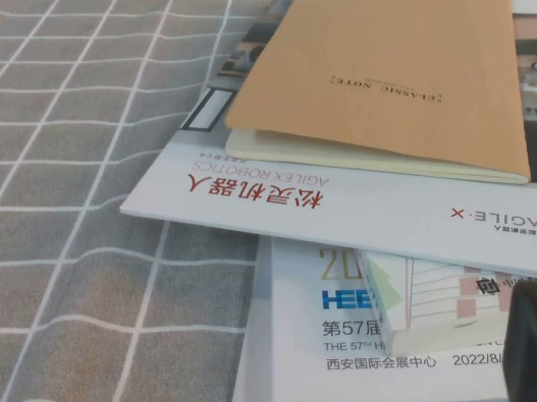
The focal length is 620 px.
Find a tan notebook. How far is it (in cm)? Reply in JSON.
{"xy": [387, 67], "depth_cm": 34.5}
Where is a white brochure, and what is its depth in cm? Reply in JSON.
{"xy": [409, 219], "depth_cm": 27.2}
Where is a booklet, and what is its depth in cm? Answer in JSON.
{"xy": [335, 352], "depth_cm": 24.3}
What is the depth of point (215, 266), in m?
0.299
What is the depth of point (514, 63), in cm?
36.1
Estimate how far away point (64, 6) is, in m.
0.533
